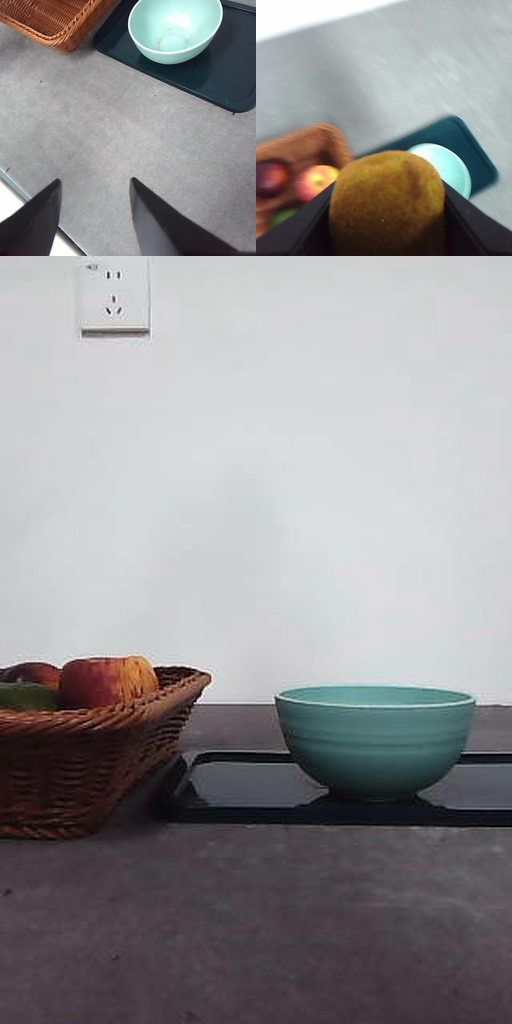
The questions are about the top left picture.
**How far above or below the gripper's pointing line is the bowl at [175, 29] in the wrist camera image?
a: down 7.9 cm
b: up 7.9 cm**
b

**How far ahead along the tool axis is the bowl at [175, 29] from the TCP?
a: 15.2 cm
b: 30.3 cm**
b

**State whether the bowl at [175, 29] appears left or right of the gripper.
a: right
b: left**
a

